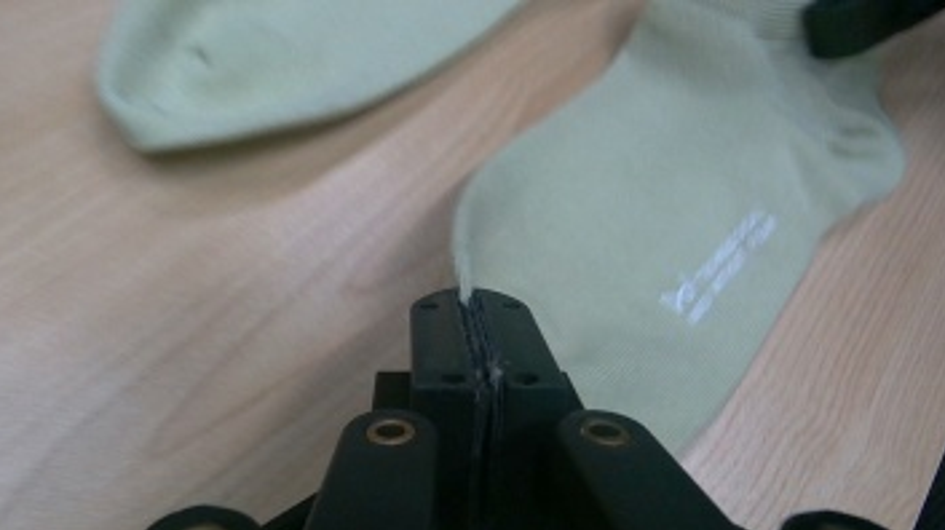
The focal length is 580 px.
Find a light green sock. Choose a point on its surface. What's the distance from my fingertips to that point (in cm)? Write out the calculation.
Where the fingertips would meet: at (459, 360), depth ≈ 11.4 cm
Light green sock: at (649, 215), depth ≈ 14.5 cm
Forward = object depth - fingertip depth = 14.5 - 11.4 = 3.1 cm
Right of the fingertips ≈ 5.0 cm
Down from the fingertips ≈ -3.4 cm
Total distance = √(forward² + right² + down²) = √(3.1² + 5.0² + (-3.4)²) = 6.8 cm
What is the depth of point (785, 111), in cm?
17.3
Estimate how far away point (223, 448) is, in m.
0.108
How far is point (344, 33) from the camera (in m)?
0.158
